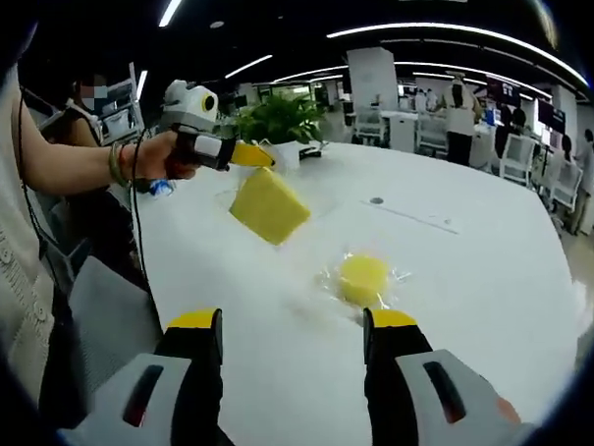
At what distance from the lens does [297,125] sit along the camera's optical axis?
2.460ft

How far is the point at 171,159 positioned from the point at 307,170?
66.5cm

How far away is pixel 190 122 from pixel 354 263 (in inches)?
13.18

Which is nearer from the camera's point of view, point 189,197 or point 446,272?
point 446,272

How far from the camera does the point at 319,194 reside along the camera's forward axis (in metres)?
0.65

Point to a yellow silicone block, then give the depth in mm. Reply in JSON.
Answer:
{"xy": [268, 205], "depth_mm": 255}

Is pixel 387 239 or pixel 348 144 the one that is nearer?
pixel 387 239

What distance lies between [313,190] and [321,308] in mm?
451

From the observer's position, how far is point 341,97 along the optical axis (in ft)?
16.27

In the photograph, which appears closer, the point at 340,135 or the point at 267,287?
the point at 267,287

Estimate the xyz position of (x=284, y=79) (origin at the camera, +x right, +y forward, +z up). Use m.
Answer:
(-0.348, 5.023, 4.215)

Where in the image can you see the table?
[467,272]

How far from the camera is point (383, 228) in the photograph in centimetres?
46.0

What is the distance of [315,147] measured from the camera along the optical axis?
1.08m

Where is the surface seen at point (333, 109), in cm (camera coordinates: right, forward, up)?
(103.6, 514.5, 317.4)

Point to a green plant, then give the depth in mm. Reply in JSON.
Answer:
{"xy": [283, 115], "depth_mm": 719}

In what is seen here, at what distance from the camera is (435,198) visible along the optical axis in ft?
1.77

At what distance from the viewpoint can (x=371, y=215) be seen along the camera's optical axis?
513mm

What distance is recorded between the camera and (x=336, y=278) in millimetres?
362

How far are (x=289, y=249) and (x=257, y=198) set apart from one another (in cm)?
21.6
